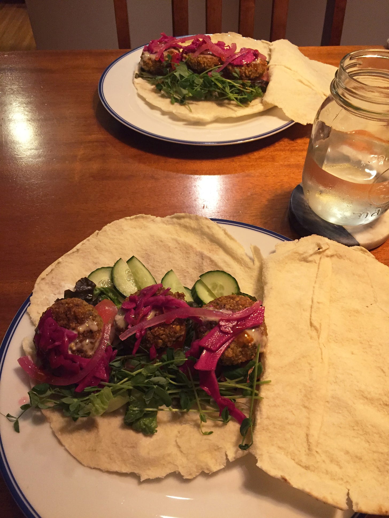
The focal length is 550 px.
Input: How long is the falafel patty @ (242, 339), as best you can tell?
Output: 4.7cm
Input: Would a 10cm slot accommodate the pita bread @ (160, 257) widthwise? Yes or no?
Output: no
Input: Which is more close to camera, the pita bread @ (160, 257) or the falafel patty @ (242, 339)?
Output: the falafel patty
